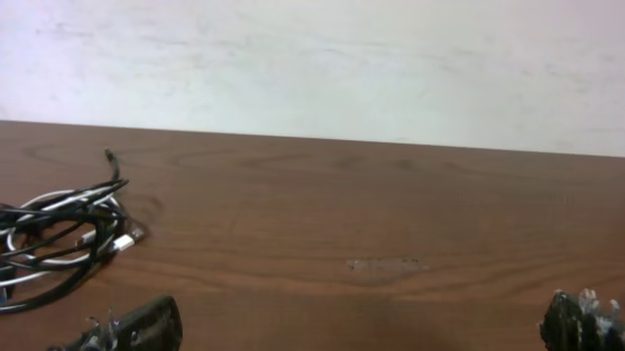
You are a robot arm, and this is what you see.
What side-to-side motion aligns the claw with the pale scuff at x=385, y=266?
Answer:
right by 28 millimetres
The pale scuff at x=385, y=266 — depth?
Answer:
365 millimetres
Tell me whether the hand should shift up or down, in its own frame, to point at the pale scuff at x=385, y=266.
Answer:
down
